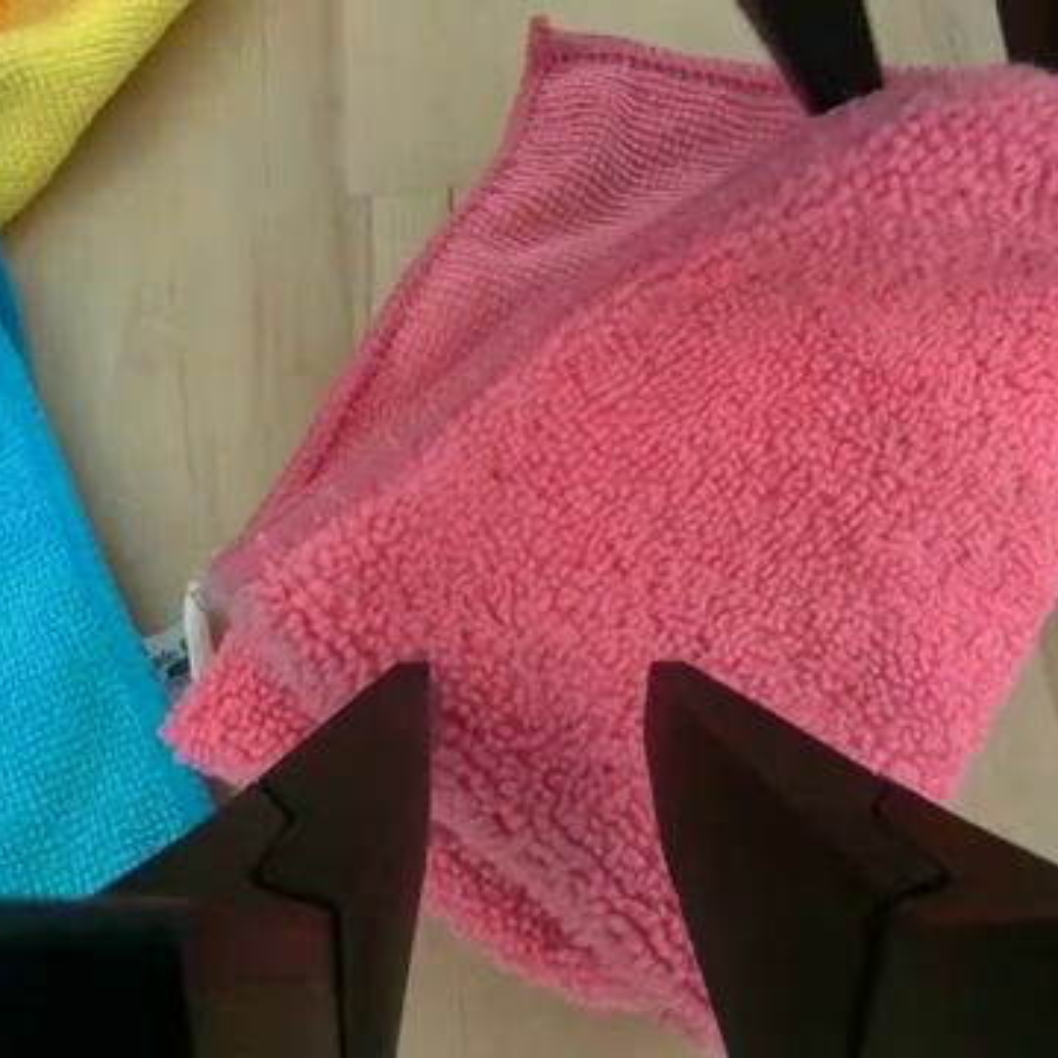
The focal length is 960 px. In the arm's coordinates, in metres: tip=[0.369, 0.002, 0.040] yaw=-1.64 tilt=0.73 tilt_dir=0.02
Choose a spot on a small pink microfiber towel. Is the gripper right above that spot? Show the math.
Small pink microfiber towel: at (780, 354)
Going straight down, the gripper lands at: (559, 719)
Gap right in the image ≈ 0.034 m
Gap up in the image ≈ 0.051 m
Image right, in the arm's axes = (cos(yaw), sin(yaw)) = (cos(-1.64), sin(-1.64)) = (-0.069, -0.998)
Image up, in the arm's axes = (-sin(yaw), cos(yaw)) = (0.998, -0.069)
Move = gap right * image right + gap up * image up = 0.034 * (-0.069, -0.998) + 0.051 * (0.998, -0.069) = (0.049, -0.037) m
New position = tip + move = (0.369, 0.002) + (0.049, -0.037) = (0.418, -0.035) m
Distance to move = sqrt(0.049^2 + (-0.037)^2) = 0.061 m
Lined up (within 0.02 m)? 0.061 >= 0.02, so no
